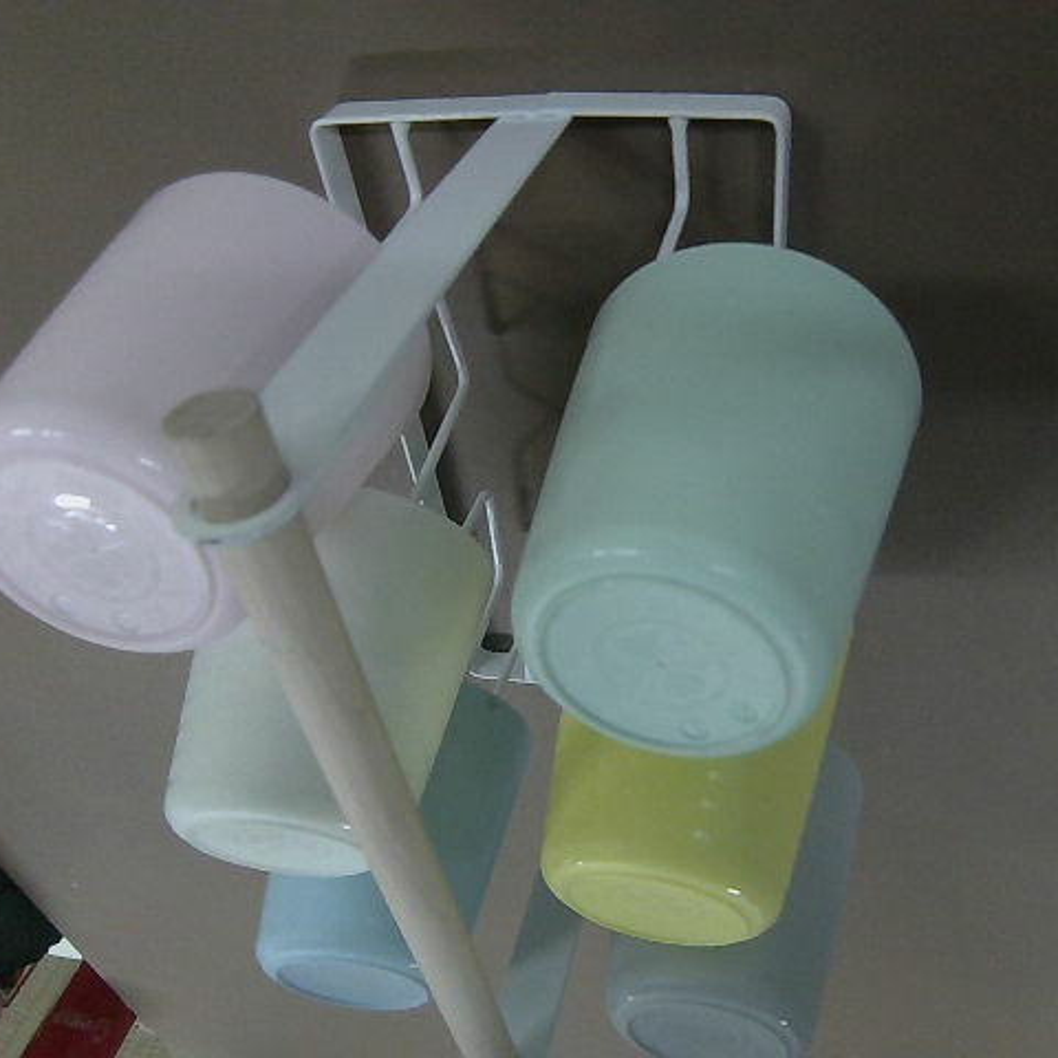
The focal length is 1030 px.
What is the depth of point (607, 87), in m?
0.271
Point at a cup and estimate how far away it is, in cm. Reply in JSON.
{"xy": [737, 435], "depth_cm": 17.3}
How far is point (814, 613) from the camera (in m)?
0.164
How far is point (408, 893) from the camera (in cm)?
21.5
